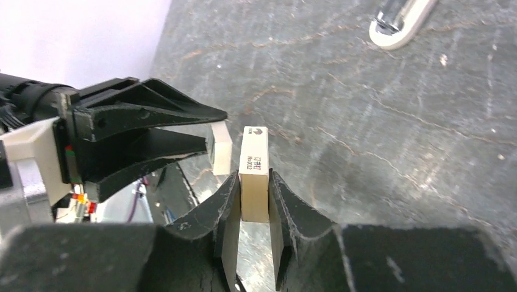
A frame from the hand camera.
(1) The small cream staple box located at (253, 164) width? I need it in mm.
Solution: 14 mm
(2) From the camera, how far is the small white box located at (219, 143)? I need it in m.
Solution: 0.205 m
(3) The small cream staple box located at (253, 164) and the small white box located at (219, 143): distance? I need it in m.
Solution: 0.078 m
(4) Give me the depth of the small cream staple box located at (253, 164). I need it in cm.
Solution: 13.3 cm
